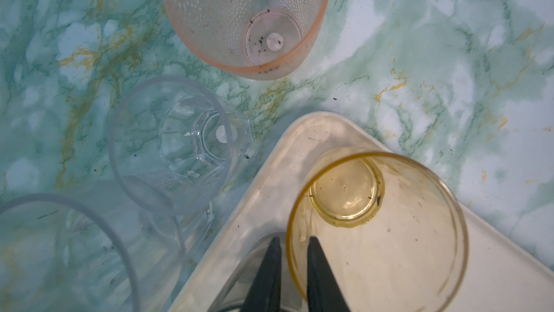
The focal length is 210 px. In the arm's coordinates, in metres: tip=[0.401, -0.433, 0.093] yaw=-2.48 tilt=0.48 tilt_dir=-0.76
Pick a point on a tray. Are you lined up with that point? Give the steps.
Tray: pixel (512, 294)
Going straight down, the gripper lands at: (291, 248)
Gap right in the picture ≈ 0.159 m
Gap up in the picture ≈ -0.068 m
Picture right, in the arm's axes = (cos(yaw), sin(yaw)) = (cos(-2.48), sin(-2.48)) = (-0.789, -0.614)
Picture up, in the arm's axes = (-sin(yaw), cos(yaw)) = (0.614, -0.789)
Move = gap right × picture right + gap up × picture up = 0.159 × (-0.789, -0.614) + (-0.068) × (0.614, -0.789) = (-0.167, -0.044) m
Goal = tip + move = (0.401, -0.433) + (-0.167, -0.044) = (0.234, -0.477) m
Distance to move = √((-0.167)² + (-0.044)²) = 0.173 m
Lined up (within 0.02 m)? 0.173 ≥ 0.02, so no
